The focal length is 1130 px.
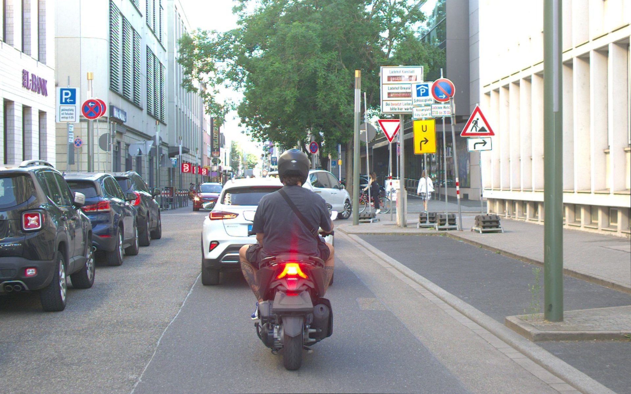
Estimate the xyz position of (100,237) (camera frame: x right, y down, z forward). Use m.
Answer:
(-2.94, 0.62, 15.58)

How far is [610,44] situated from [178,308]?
13.3 m

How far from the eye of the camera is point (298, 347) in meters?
8.31

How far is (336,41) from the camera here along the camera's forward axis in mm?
48993

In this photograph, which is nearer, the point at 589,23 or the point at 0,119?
the point at 589,23

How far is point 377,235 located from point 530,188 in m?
5.47

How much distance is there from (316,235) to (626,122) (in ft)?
49.1

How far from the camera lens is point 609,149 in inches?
934

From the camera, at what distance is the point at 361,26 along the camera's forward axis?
48945 mm

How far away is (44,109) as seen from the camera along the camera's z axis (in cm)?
3393

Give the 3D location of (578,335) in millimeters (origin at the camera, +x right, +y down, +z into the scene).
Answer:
(2395, 1277, 10167)

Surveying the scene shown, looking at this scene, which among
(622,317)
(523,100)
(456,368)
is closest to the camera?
(456,368)

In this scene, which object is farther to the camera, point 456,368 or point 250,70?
point 250,70

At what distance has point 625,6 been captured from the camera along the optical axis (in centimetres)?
2238

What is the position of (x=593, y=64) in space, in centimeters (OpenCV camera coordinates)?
(621, -283, 2497)

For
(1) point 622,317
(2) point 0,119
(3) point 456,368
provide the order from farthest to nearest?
(2) point 0,119 > (1) point 622,317 > (3) point 456,368

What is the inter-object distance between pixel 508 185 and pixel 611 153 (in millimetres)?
10436

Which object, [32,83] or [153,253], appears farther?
[32,83]

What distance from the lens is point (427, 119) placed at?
2958 cm

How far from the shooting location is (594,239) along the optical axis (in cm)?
2278

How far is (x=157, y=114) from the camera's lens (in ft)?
223

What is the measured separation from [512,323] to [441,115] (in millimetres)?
16601

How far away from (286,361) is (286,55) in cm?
3966
